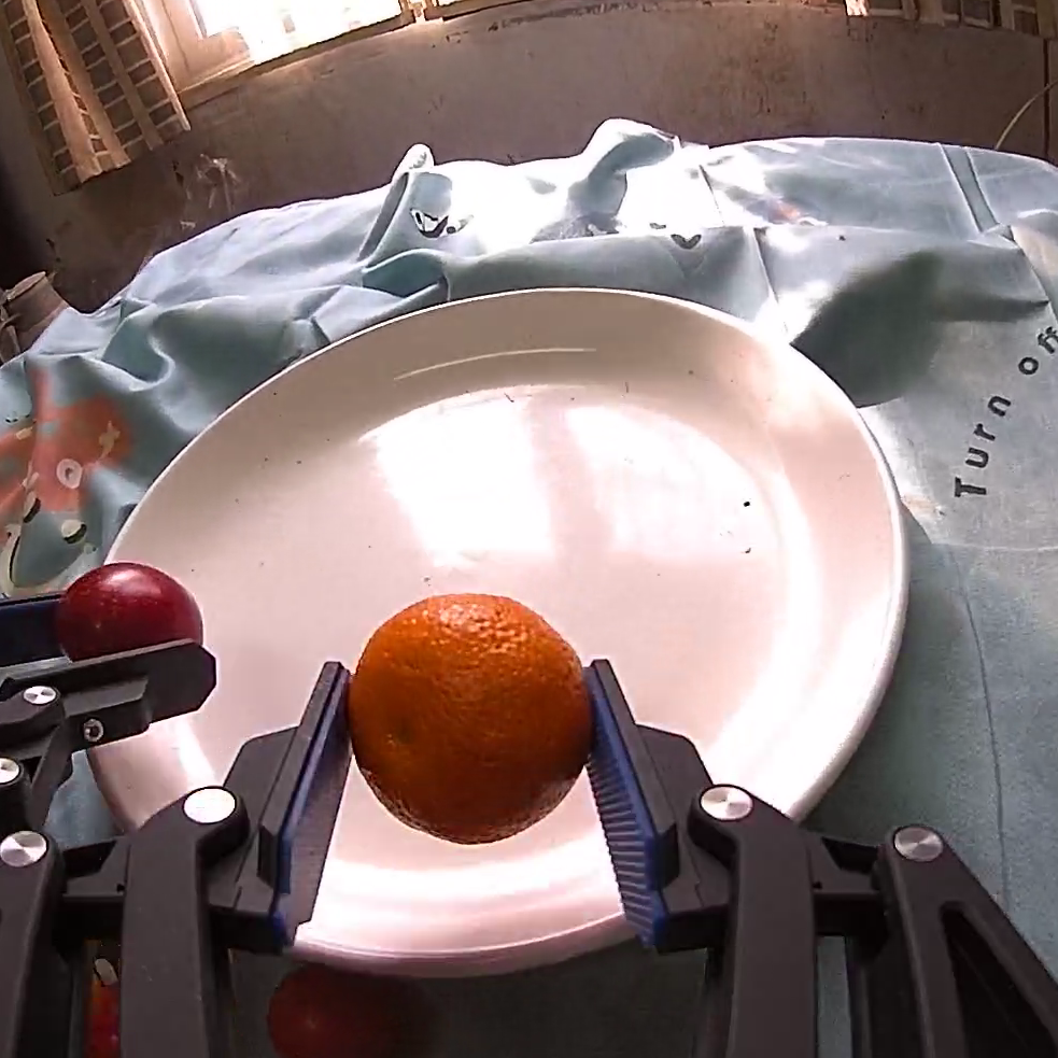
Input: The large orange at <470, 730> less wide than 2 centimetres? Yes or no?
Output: No
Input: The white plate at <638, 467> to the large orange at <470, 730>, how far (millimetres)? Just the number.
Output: 147
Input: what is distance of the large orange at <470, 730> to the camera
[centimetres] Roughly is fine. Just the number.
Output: 10
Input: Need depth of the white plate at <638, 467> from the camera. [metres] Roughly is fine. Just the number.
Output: 0.22
